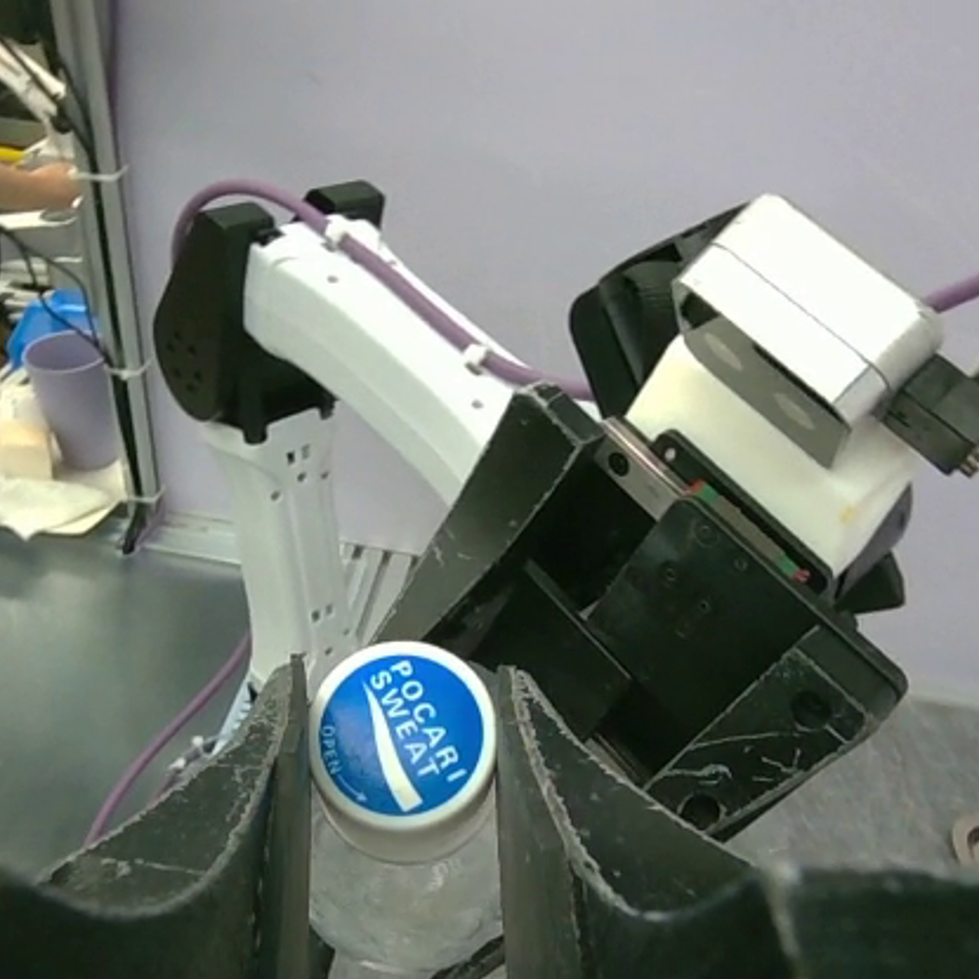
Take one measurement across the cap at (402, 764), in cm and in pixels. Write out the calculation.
Physical span ≈ 3.2 cm
Edge pixels: (402, 642), (402, 862)
Apparent span = 862 − 642 = 220 px
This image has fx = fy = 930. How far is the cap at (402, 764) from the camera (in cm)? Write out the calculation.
Distance from the camera = focal length × physical span / apparent span = 930 × 3.2 / 220 = 13.5 cm
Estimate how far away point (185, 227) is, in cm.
43.8
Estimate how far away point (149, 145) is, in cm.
72.5
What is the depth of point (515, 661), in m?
0.247
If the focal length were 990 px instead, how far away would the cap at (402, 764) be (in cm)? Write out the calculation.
Distance from the camera = focal length × physical span / apparent span = 990 × 3.2 / 220 = 14.4 cm
